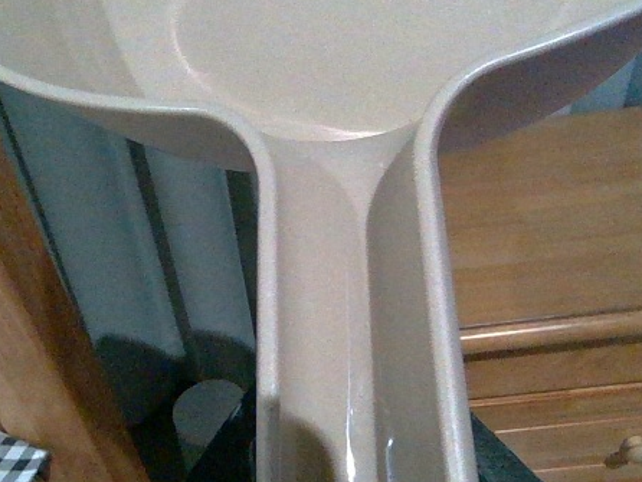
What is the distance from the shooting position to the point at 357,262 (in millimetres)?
108

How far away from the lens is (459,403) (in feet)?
0.237

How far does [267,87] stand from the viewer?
18.2 centimetres

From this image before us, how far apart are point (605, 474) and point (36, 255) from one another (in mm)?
561

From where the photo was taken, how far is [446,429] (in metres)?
0.071

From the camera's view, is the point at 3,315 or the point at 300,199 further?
the point at 3,315

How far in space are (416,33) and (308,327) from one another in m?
0.117

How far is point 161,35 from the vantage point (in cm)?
19.2

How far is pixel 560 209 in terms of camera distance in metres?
0.616

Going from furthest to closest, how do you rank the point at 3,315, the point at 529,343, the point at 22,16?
the point at 529,343, the point at 3,315, the point at 22,16

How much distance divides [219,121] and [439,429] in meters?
0.059

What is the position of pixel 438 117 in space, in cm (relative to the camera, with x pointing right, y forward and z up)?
(1.8, 8.8, 1.9)

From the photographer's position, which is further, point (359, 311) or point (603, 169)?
point (603, 169)

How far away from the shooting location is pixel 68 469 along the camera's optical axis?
0.430m

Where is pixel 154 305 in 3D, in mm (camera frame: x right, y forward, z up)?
(-265, 900, -103)

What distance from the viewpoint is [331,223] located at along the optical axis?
10.7cm

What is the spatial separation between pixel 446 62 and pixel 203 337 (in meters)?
0.833

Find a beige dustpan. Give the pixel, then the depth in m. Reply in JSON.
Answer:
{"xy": [412, 9], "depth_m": 0.177}
